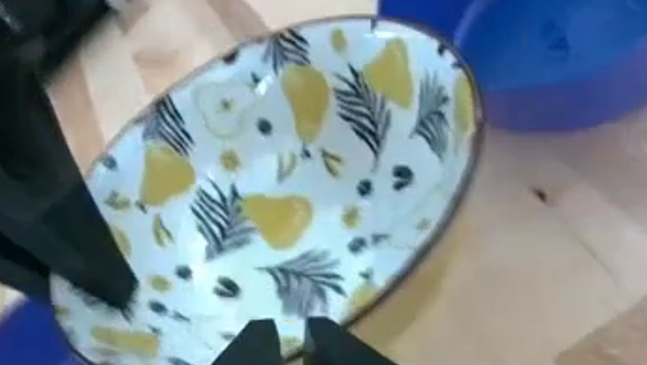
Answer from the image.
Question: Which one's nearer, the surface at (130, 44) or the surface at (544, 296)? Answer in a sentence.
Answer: I'd say the surface at (544, 296).

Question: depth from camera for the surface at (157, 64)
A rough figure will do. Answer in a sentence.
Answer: The camera is 17 inches from the surface at (157, 64).

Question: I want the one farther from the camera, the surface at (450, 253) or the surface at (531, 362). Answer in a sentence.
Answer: I'd go with the surface at (450, 253).

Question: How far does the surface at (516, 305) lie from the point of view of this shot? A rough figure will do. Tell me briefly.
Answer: Somewhere near 8 inches.

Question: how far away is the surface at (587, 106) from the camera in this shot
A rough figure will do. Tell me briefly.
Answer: Depth: 9 inches.

